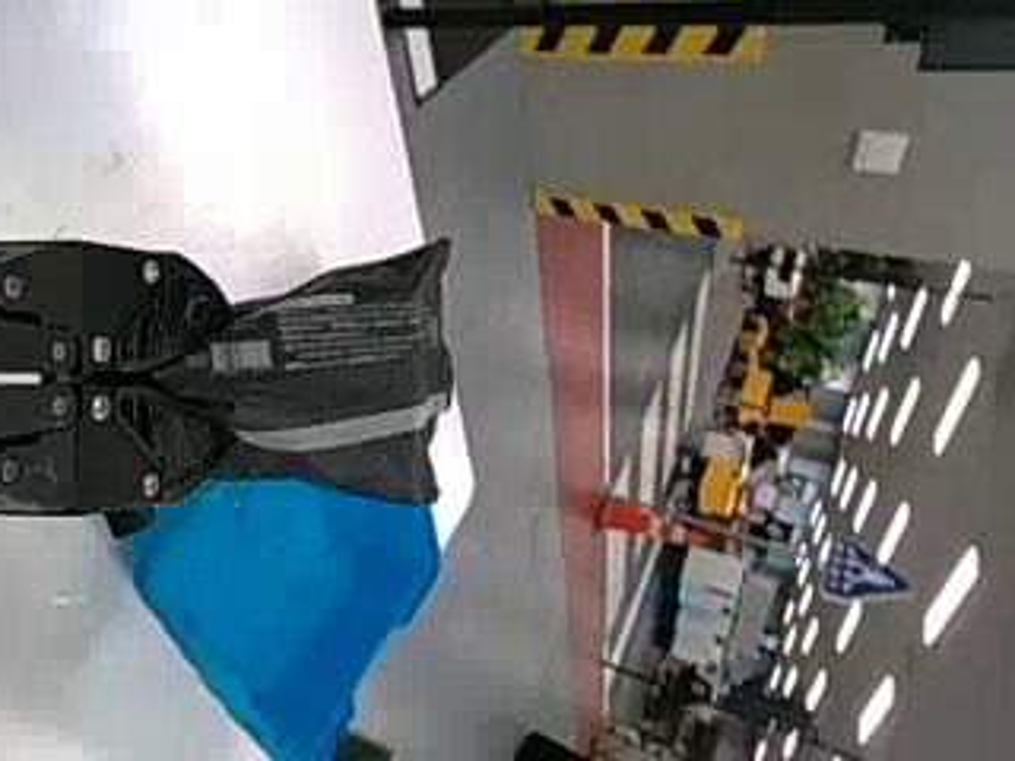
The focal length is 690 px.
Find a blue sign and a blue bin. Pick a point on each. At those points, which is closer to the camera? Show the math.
Blue sign: pixel (857, 578), depth ≈ 419.5 cm
Blue bin: pixel (283, 569), depth ≈ 58.5 cm
Depths: 58.5 < 419.5
Closer: blue bin
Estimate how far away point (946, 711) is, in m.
4.95
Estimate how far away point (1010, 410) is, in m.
5.11
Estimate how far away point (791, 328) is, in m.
9.16
